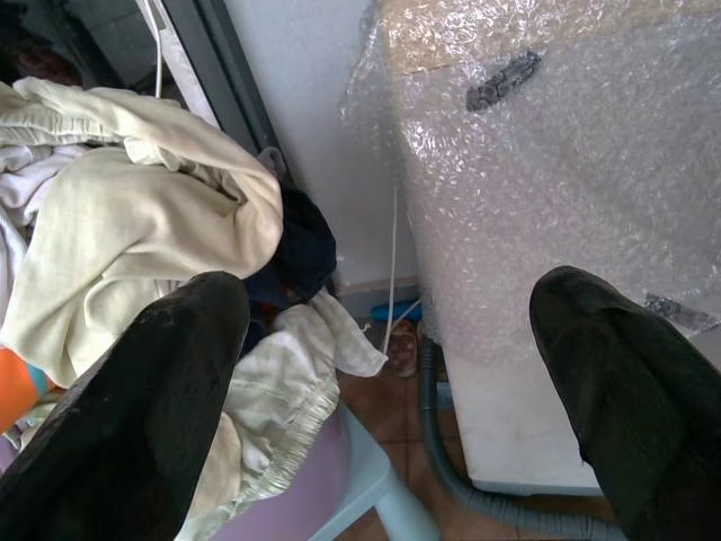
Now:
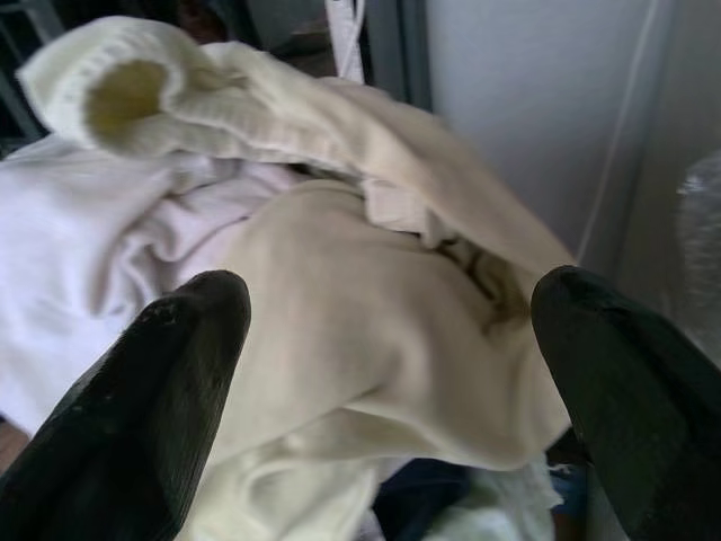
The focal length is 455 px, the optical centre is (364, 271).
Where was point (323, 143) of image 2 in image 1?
[95, 125]
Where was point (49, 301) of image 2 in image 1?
out of view
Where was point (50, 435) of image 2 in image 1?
on the gripper
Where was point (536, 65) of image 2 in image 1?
[326, 64]
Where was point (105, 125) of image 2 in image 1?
out of view
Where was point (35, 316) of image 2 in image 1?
out of view
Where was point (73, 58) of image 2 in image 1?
out of view
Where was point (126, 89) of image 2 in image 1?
out of view
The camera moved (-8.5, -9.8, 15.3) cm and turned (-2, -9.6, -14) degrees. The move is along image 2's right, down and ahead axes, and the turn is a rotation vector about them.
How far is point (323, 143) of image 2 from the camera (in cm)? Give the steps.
Same point in image 1: (95, 125)
Lens distortion: small
With the camera's turn undone = (95, 125) rotated by (2, 9.6, 14) degrees = (227, 70)
Shift in x = 227 - 323 = -96 px
Pixels from centre = 227 - 364 = -137 px
Depth = (focal length × move right - pixels from centre × move ahead) / shift = (455 × (-8.5) - (-137) × 15.3) / (-96) = (-3867.5 - (-2096.1)) / (-96) = -1771.4 / (-96) = 18.5 cm
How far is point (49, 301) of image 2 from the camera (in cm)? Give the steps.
Same point in image 1: out of view, so can't triangulate
Estimated depth ≈ 18.1 cm
